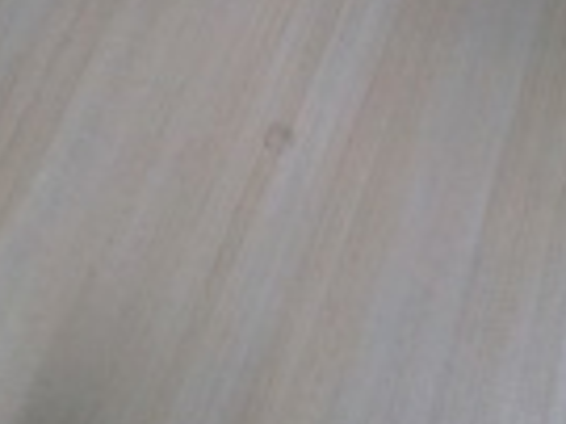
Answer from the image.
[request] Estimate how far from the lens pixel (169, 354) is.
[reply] About 154 millimetres.
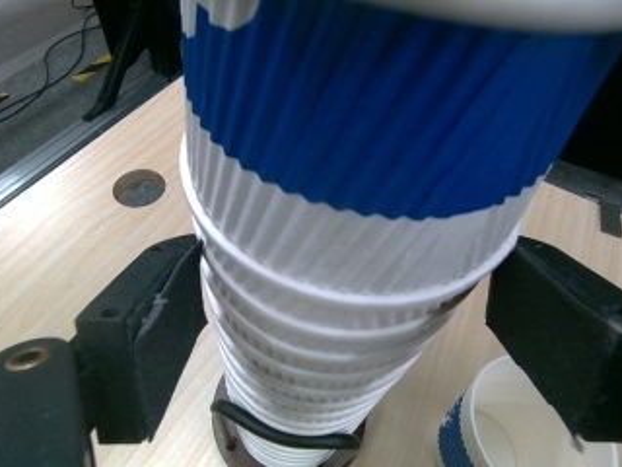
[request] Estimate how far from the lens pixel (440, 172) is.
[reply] About 64 millimetres.
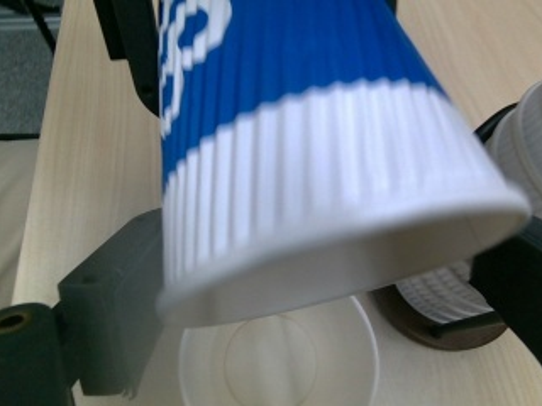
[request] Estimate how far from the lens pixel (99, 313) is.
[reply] About 63 millimetres.
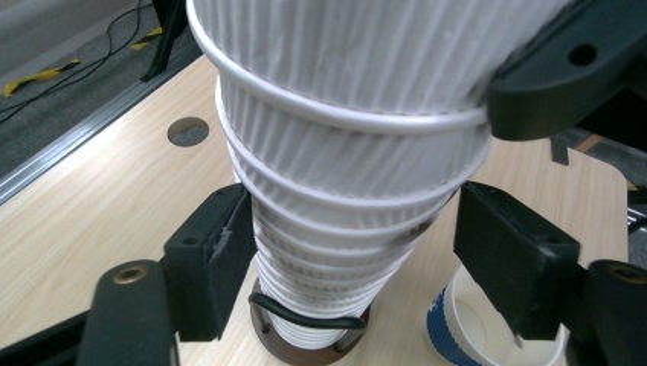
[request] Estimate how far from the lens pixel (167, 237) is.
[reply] About 332 millimetres.
